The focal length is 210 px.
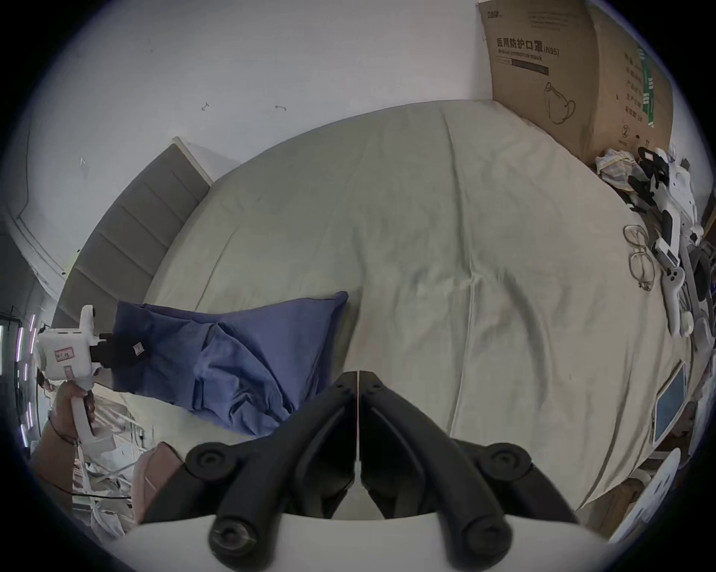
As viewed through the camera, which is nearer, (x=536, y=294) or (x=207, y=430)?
(x=536, y=294)

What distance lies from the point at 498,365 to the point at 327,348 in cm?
17.9

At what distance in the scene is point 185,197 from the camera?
0.768 metres

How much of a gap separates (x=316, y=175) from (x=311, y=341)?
1.359 feet

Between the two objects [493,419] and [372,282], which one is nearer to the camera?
[493,419]

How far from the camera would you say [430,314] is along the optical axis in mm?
216

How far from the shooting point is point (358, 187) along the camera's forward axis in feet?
1.235

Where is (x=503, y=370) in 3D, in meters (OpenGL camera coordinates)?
(0.141, -0.082, -0.163)

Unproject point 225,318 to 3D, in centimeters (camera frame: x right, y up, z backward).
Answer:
(-21.6, -5.2, -29.8)

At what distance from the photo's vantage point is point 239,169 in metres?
0.818

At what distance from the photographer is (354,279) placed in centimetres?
27.1

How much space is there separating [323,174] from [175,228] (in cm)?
81.2

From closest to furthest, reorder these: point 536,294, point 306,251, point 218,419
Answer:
1. point 536,294
2. point 218,419
3. point 306,251

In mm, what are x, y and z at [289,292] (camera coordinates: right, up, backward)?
(-99, -9, -293)

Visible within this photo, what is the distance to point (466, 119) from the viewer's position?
0.449 metres

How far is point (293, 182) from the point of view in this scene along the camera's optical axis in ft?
1.593

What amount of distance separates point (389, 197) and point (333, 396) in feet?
1.076

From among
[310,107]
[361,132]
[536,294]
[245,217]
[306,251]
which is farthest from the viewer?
[310,107]

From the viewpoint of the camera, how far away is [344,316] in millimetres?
247

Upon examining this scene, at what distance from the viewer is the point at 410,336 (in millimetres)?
211

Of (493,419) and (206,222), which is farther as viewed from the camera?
(206,222)

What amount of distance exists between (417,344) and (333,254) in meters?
0.174

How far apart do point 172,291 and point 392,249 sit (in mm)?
604
